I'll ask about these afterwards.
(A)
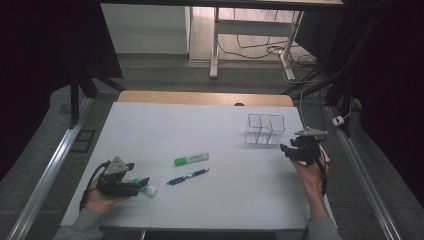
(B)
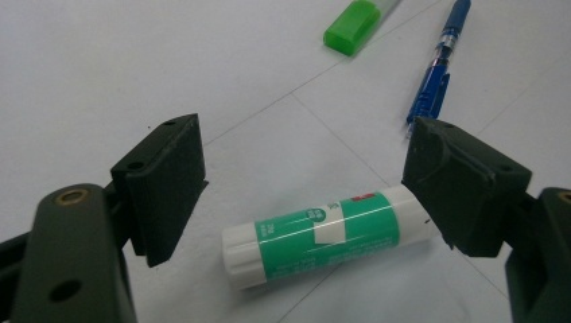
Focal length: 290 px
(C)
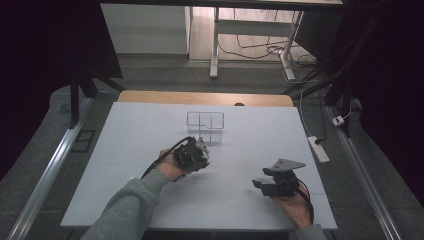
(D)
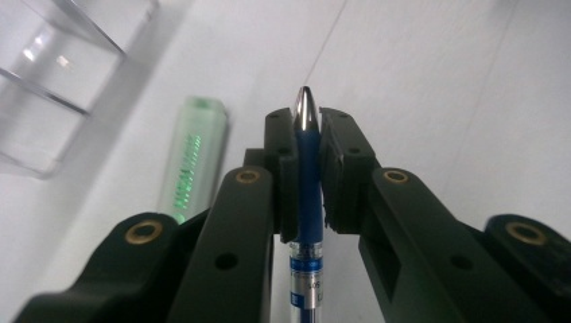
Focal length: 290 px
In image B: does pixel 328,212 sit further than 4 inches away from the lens yes
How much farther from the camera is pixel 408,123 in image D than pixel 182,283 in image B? 1.2 inches
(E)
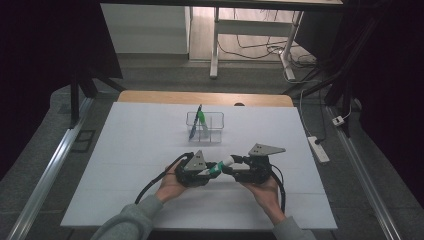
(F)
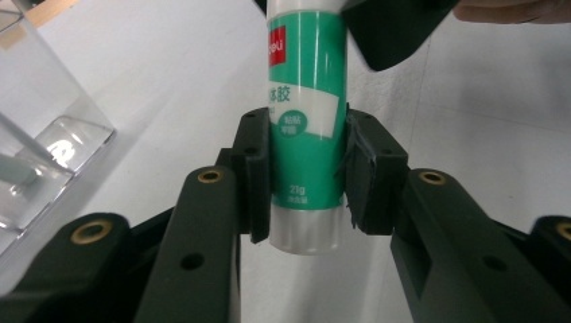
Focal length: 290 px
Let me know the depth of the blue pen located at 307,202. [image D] about 3.8 inches
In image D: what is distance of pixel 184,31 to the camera about 6.9 inches
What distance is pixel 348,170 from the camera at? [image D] about 3.1 inches
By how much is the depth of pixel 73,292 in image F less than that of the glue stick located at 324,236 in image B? 2.9 inches
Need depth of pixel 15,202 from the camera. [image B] about 5.7 inches
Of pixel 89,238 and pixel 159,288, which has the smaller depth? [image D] pixel 159,288
